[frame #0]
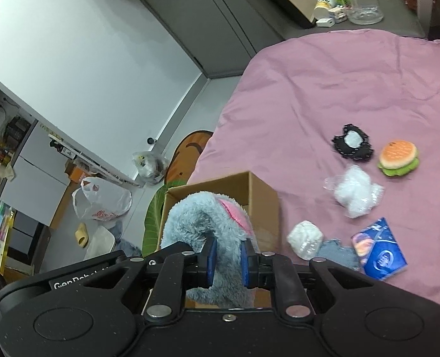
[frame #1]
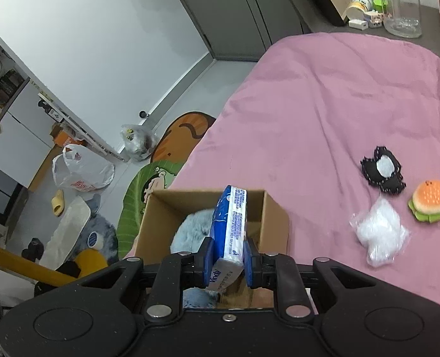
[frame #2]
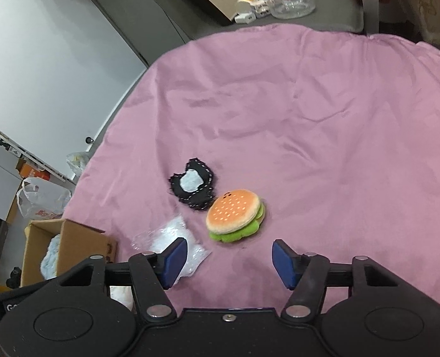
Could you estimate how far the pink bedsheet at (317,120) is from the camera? 264 millimetres.
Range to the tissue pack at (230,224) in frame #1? 143 millimetres.
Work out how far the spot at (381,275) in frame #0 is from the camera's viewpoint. 207 millimetres.
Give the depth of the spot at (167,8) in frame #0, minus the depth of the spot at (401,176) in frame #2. 979 millimetres.
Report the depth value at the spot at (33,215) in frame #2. 1136 millimetres.
